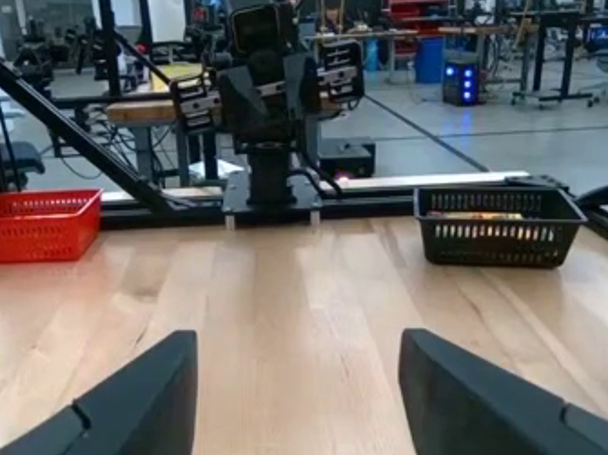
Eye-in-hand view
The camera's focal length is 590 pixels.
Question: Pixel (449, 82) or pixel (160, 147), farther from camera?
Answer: Pixel (449, 82).

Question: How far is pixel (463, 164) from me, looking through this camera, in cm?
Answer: 371 centimetres.

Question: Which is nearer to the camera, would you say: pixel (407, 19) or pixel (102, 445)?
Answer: Pixel (102, 445).

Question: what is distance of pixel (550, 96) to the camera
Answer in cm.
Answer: 531 centimetres.

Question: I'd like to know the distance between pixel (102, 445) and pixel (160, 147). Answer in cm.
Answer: 221 centimetres.

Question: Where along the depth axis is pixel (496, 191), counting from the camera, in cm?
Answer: 68 centimetres.

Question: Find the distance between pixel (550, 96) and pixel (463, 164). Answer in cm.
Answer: 210 centimetres.

